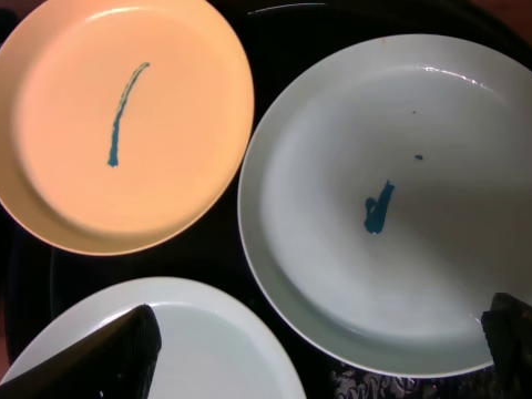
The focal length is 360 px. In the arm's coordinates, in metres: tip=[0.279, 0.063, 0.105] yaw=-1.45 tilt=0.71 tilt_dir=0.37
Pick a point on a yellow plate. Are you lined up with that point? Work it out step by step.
Yellow plate: pixel (118, 98)
Going straight down, the gripper lands at: (353, 310)
Gap right in the image ≈ -0.159 m
Gap up in the image ≈ 0.137 m
Image right, in the arm's axes = (cos(yaw), sin(yaw)) = (cos(-1.45), sin(-1.45)) = (0.121, -0.993)
Image up, in the arm's axes = (-sin(yaw), cos(yaw)) = (0.993, 0.121)
Move = gap right × image right + gap up × image up = -0.159 × (0.121, -0.993) + 0.137 × (0.993, 0.121) = (0.117, 0.174) m
Target = tip + move = (0.279, 0.063) + (0.117, 0.174) = (0.396, 0.237) m
Length of the move = √(0.117² + 0.174²) = 0.210 m
Lined up (within 0.02 m)? 0.210 ≥ 0.02, so no
